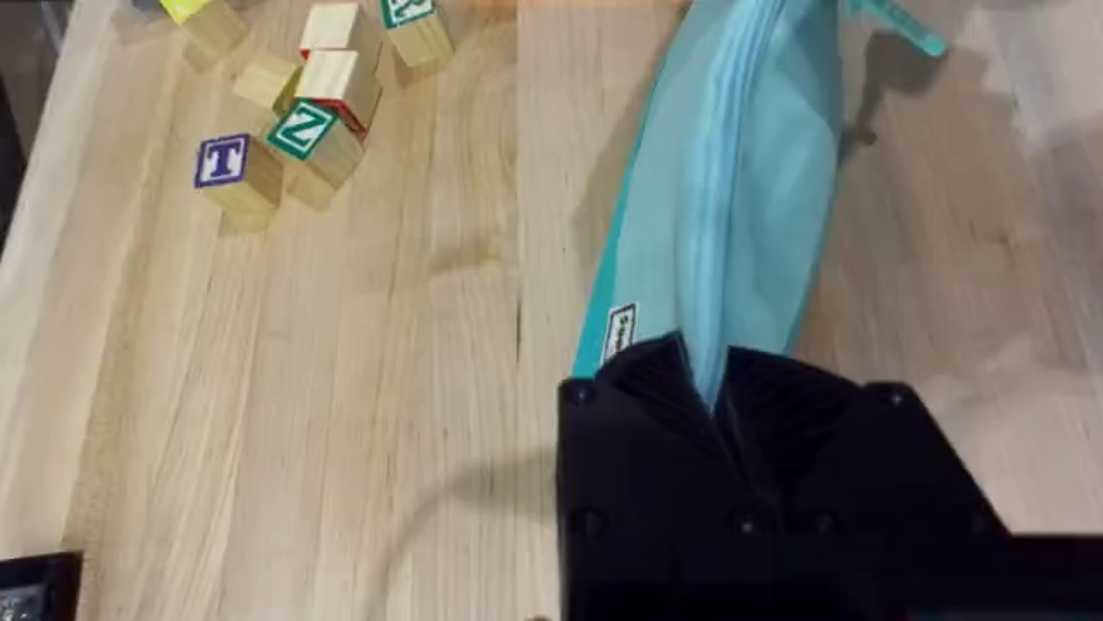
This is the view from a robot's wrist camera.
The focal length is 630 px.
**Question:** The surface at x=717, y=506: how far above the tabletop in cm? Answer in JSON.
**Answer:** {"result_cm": 17.2}

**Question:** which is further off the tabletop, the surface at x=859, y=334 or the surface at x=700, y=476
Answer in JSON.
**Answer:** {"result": "surface at x=700, y=476"}

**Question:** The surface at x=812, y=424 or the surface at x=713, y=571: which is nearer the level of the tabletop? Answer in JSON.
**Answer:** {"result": "surface at x=812, y=424"}

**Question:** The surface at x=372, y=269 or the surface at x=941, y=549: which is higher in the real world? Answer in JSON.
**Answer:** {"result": "surface at x=941, y=549"}

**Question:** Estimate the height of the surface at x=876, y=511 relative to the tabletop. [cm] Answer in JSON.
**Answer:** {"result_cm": 16.9}

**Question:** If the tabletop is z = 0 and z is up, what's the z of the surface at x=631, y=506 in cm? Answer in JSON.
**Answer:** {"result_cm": 17.4}

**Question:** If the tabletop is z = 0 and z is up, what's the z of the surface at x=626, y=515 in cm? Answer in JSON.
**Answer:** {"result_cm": 17.6}

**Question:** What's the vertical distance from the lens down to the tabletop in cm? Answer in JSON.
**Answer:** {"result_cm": 27.2}

